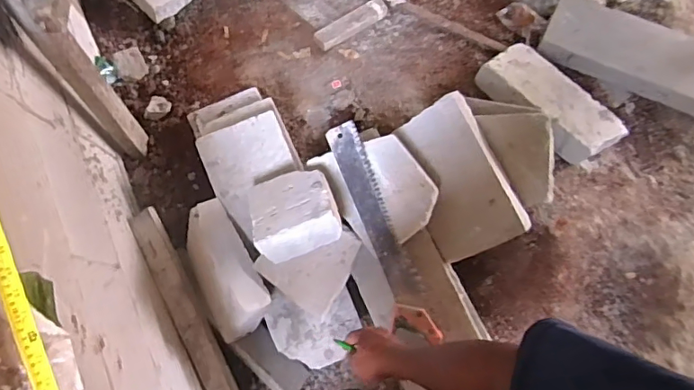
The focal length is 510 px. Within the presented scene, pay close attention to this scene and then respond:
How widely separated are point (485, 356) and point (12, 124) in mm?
791

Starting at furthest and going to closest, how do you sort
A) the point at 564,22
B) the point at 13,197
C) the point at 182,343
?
the point at 564,22
the point at 182,343
the point at 13,197

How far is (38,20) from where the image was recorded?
87.5cm

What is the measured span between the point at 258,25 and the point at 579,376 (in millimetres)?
1442

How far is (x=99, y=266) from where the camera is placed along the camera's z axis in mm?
917

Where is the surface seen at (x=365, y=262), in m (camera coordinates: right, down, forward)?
(0.040, 0.146, 1.096)

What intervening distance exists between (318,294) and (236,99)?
1.845 feet

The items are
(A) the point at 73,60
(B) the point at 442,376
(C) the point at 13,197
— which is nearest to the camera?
(B) the point at 442,376

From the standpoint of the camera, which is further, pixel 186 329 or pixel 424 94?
pixel 424 94

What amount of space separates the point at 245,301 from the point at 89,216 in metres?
0.343

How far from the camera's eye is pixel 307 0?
1.568 meters

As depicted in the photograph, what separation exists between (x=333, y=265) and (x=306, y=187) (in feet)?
0.589

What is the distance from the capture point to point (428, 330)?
1050mm

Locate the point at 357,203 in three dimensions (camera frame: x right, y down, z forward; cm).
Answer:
(2.2, 1.8, 107.2)

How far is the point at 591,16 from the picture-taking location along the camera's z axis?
4.733ft

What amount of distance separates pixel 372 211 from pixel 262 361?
1.508 feet

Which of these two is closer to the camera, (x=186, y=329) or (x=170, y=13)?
(x=186, y=329)

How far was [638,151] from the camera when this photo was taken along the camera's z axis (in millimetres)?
1480

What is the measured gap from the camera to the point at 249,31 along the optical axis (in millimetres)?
1543

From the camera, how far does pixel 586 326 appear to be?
52.25 inches

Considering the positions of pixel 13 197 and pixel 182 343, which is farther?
pixel 182 343

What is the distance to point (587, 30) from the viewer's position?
145.9cm

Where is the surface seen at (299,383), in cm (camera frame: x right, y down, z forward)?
(-11.4, 45.6, 123.4)
